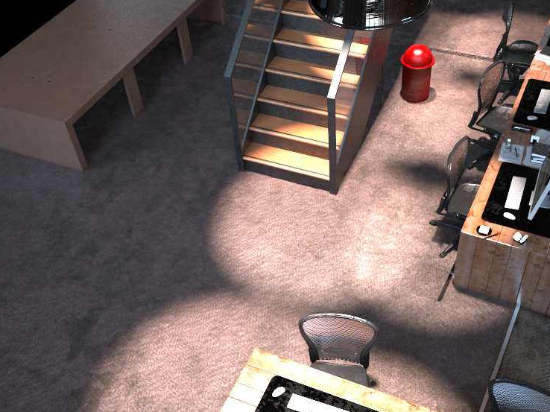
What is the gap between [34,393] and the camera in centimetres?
577

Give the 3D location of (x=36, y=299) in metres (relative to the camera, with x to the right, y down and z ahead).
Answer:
(-2.33, 0.92, 6.51)

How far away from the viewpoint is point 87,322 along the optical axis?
6.26 meters

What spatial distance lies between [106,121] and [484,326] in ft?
17.4

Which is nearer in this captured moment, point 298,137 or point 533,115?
point 533,115

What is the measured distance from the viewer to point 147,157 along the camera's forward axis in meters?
7.95

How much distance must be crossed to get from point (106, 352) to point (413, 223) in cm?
328

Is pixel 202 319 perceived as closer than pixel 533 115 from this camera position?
Yes

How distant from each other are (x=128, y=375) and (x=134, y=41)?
14.7 feet

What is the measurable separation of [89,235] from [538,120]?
4832 millimetres

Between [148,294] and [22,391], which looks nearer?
[22,391]

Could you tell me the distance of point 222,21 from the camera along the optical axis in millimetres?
9997

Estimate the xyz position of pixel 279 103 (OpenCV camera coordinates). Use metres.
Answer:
(0.05, -1.15, 7.41)

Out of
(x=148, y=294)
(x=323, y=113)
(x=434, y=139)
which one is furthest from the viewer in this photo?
(x=434, y=139)

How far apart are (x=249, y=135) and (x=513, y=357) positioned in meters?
3.70

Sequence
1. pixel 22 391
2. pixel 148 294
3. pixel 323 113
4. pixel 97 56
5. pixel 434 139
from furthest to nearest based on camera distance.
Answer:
pixel 97 56 → pixel 434 139 → pixel 323 113 → pixel 148 294 → pixel 22 391

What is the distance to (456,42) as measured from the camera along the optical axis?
9.25 meters

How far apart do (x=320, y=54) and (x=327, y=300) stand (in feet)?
9.31

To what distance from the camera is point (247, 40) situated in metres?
6.97

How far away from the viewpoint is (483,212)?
585 centimetres

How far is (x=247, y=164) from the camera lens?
756 centimetres

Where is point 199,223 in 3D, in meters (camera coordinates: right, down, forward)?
(-0.81, 0.18, 7.09)

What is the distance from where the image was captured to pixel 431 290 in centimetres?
617
